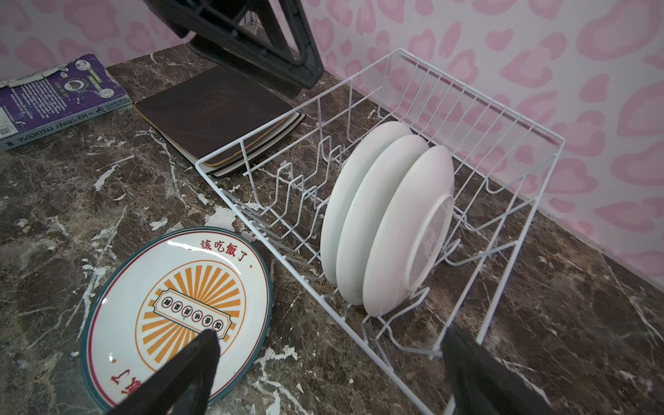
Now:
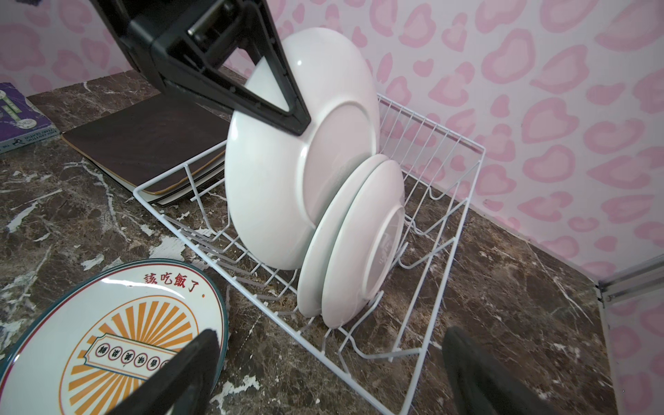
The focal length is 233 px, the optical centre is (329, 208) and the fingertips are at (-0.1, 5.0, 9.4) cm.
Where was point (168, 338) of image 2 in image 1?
[219, 300]
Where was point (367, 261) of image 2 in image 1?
[410, 254]
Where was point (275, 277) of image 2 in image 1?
[316, 257]
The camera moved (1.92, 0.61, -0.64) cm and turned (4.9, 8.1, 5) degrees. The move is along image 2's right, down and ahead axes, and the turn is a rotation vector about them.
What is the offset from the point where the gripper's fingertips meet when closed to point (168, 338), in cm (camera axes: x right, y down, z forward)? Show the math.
Same point in image 1: (219, 300)
Lens distortion: small, but non-square pixels can throw off triangulation
Depth: about 26.7 cm
Right of the camera: about -18.7 cm
Down from the camera: about 14.1 cm
Offset = (right, down, depth) - fingertips = (-18.7, 14.1, 26.7) - (-0.1, 5.0, 9.4) = (-18.6, 9.1, 17.3) cm
If I closed now, would that point be between the fingertips? no
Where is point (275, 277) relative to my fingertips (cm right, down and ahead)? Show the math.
Same point in image 1: (316, 257)
Lens distortion: small
Without the rotation = (316, 257) rotated by (-4.9, -8.1, -5) degrees = (287, 282)
Shift in x = 287 - 275 = 12 px
Pixels from centre = 287 - 329 = -42 px
Depth = (focal length * move right - pixels from centre * move ahead) / shift = (233 * 1.92 - (-42) * (-0.64)) / 12 = (447.36 - 26.88) / 12 = 420.48 / 12 = 35.0 cm
Right of the camera: about -8.2 cm
Down from the camera: about 9.7 cm
Offset = (right, down, depth) - fingertips = (-8.2, 9.7, 35.0) - (-0.1, 5.0, 9.4) = (-8.1, 4.7, 25.6) cm
If I closed now, would that point be between the fingertips? no
